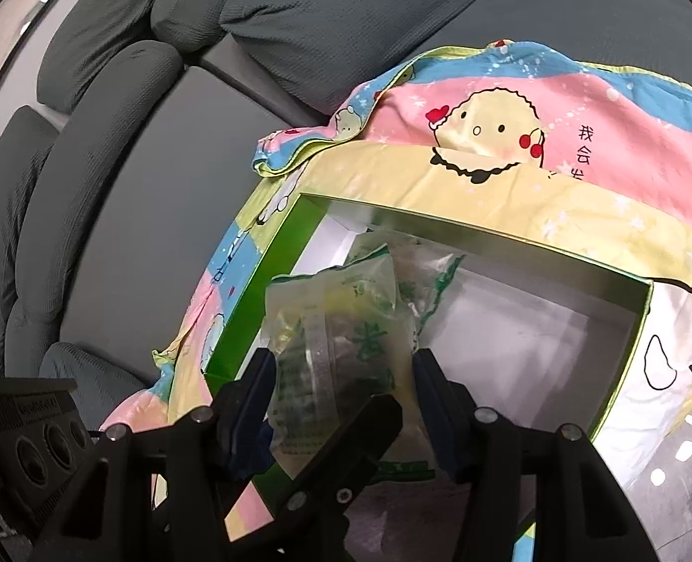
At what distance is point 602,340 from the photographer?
0.123m

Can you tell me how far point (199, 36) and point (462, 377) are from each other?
71.5 centimetres

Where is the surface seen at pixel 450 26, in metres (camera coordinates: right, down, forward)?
(0.200, -0.483, 0.404)

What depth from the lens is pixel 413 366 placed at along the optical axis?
0.361ft

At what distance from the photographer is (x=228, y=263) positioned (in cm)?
54.1

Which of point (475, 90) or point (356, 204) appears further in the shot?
point (475, 90)

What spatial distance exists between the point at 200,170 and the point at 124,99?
242 millimetres

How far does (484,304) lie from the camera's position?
18.7cm

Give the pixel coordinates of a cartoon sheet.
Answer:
(591, 116)

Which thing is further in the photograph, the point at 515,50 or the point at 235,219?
the point at 235,219

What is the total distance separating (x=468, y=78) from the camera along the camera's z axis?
28.1 centimetres

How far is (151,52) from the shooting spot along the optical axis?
386mm

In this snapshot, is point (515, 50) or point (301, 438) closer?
point (301, 438)

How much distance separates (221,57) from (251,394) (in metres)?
0.689

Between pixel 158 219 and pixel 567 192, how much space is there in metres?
0.681

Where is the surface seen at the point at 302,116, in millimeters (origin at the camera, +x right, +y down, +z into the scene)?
(-93, -353, 583)

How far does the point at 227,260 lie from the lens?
1.814 feet

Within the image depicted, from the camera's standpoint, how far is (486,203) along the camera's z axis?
22.4cm
